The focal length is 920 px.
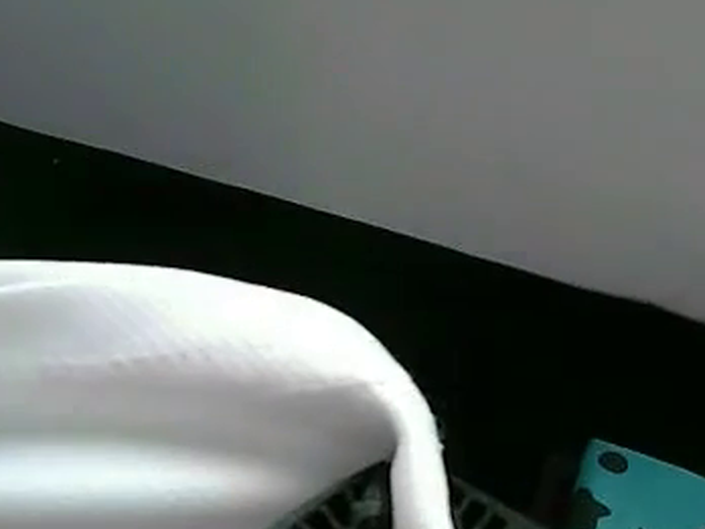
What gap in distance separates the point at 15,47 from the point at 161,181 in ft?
0.268

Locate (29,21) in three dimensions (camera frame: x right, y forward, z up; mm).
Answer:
(-135, 417, 102)

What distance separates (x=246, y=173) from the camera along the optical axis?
1.465 ft

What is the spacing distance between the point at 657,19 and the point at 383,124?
0.123m

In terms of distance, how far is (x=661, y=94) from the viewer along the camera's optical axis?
34.0 cm

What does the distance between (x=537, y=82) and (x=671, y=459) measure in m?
0.168

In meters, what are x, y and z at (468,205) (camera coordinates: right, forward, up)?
(0.053, 0.417, 0.027)

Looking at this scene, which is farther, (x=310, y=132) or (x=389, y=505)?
(x=310, y=132)

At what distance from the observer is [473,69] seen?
36.0 centimetres

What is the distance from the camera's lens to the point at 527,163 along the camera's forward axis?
1.268 ft

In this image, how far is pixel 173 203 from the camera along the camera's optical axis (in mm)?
445

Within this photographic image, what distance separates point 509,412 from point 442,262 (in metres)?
0.084

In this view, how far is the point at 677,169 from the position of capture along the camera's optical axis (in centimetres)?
36.4

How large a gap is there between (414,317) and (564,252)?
0.251ft

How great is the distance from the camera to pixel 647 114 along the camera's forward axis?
0.349m

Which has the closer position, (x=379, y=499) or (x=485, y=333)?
(x=379, y=499)

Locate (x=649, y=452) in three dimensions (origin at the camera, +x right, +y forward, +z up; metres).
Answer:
(0.127, 0.380, -0.081)

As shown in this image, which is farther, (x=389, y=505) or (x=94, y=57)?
(x=94, y=57)

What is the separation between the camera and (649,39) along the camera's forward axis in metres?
0.325

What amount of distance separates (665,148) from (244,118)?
182 mm

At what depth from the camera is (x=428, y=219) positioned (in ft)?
1.418
